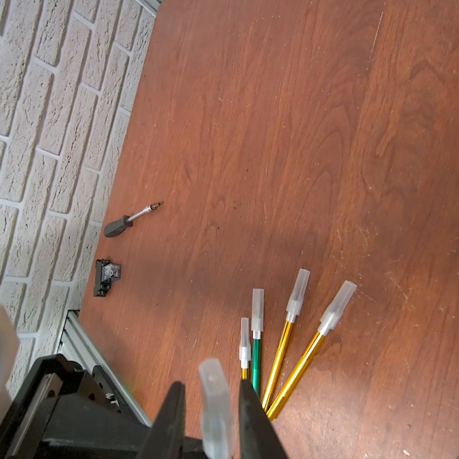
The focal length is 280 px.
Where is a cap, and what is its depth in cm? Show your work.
Pixel: (330, 317)
Edge pixels: (320, 334), (352, 283)
Apparent size = √((352 - 320)² + (334 - 283)²) = 60 px
True size ≈ 4.8 cm
Distance = focal length × true size / apparent size = 280 × 4.8 / 60 = 22.4 cm
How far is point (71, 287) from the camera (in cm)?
66.6
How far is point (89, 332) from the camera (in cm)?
57.5
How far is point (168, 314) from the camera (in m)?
0.400
